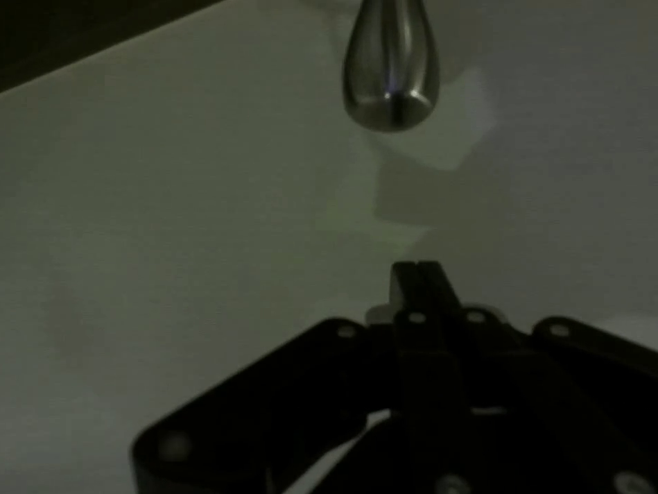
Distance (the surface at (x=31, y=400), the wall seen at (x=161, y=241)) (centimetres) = 14.7
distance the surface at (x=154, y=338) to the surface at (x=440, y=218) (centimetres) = 19.1
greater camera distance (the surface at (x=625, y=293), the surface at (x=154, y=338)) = surface at (x=154, y=338)
